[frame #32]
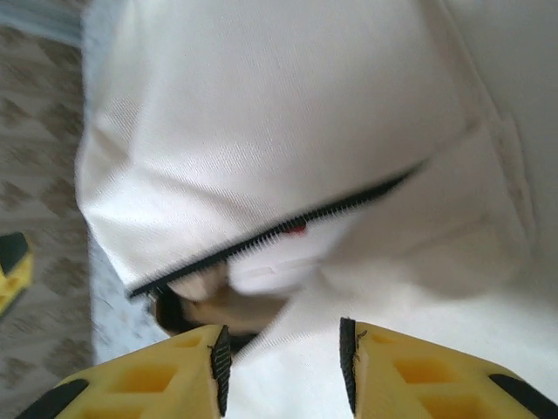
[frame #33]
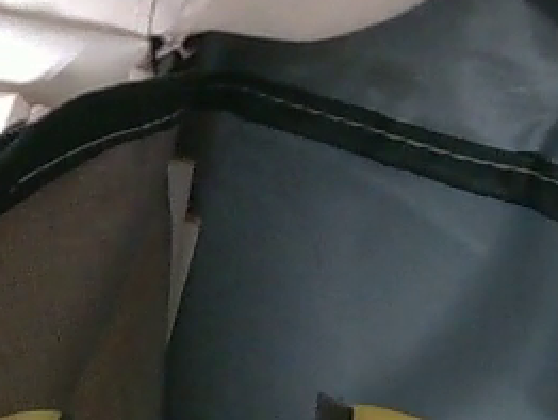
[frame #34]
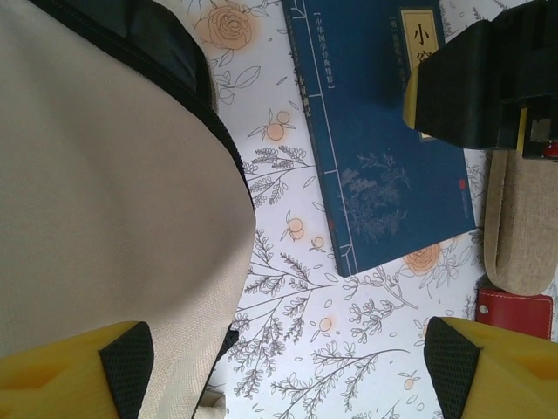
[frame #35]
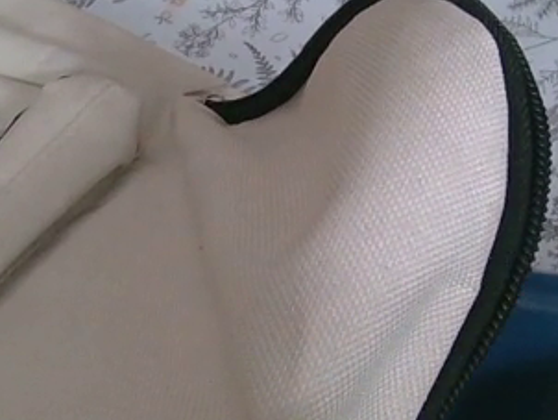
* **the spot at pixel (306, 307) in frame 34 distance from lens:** 220 millimeters.
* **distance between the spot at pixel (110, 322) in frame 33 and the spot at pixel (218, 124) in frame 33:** 67 millimeters.
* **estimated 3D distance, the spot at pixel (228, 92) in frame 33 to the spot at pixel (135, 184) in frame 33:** 45 millimeters.
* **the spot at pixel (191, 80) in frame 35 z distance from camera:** 362 millimeters.
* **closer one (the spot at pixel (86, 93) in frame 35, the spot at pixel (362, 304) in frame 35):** The spot at pixel (362, 304) in frame 35.
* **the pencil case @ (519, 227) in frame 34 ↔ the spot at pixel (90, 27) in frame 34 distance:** 307 millimeters.
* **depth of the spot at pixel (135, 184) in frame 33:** 211 millimeters.
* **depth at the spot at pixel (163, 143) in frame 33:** 227 millimeters.
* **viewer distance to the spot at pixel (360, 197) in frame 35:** 119 millimeters.
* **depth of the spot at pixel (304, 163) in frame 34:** 221 millimeters.
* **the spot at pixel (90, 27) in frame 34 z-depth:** 137 millimeters.
